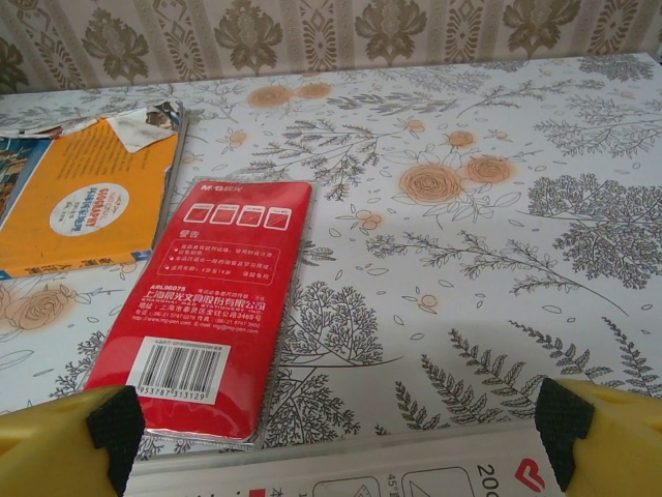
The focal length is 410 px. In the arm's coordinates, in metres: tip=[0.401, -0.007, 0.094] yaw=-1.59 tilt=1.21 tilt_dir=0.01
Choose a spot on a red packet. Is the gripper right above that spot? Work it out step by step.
Red packet: at (203, 321)
Where the gripper would land: (356, 490)
Gap right in the picture ≈ -0.069 m
Gap up in the picture ≈ 0.071 m
Picture right, in the arm's axes = (cos(yaw), sin(yaw)) = (cos(-1.59), sin(-1.59)) = (-0.019, -1.000)
Picture up, in the arm's axes = (-sin(yaw), cos(yaw)) = (1.000, -0.019)
Move = gap right · picture right + gap up · picture up = -0.069 · (-0.019, -1.000) + 0.071 · (1.000, -0.019) = (0.072, 0.068) m
Target = tip + move = (0.401, -0.007) + (0.072, 0.068) = (0.473, 0.061) m
Length of the move = √(0.072² + 0.068²) = 0.099 m
Lined up (within 0.02 m)? 0.099 ≥ 0.02, so no
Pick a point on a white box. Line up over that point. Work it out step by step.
White box: at (362, 471)
Where the gripper would land: (356, 490)
Gap right in the picture ≈ 0.003 m
Gap up in the picture ≈ 0.006 m
Picture right, in the arm's axes = (cos(yaw), sin(yaw)) = (cos(-1.59), sin(-1.59)) = (-0.019, -1.000)
Picture up, in the arm's axes = (-sin(yaw), cos(yaw)) = (1.000, -0.019)
Move = gap right · picture right + gap up · picture up = 0.003 · (-0.019, -1.000) + 0.006 · (1.000, -0.019) = (0.006, -0.003) m
Target = tip + move = (0.401, -0.007) + (0.006, -0.003) = (0.407, -0.010) m
Length of the move = √(0.006² + (-0.003)²) = 0.007 m
Already lined up (within 0.02 m)? 0.007 < 0.02, so yes
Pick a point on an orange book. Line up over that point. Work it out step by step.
Orange book: at (83, 202)
Where the gripper would land: (356, 490)
Gap right in the picture ≈ -0.171 m
Gap up in the picture ≈ 0.171 m
Picture right, in the arm's axes = (cos(yaw), sin(yaw)) = (cos(-1.59), sin(-1.59)) = (-0.019, -1.000)
Picture up, in the arm's axes = (-sin(yaw), cos(yaw)) = (1.000, -0.019)
Move = gap right · picture right + gap up · picture up = -0.171 · (-0.019, -1.000) + 0.171 · (1.000, -0.019) = (0.174, 0.168) m
Target = tip + move = (0.401, -0.007) + (0.174, 0.168) = (0.575, 0.161) m
Length of the move = √(0.174² + 0.168²) = 0.242 m
Already lined up (within 0.02 m)? 0.242 ≥ 0.02, so no
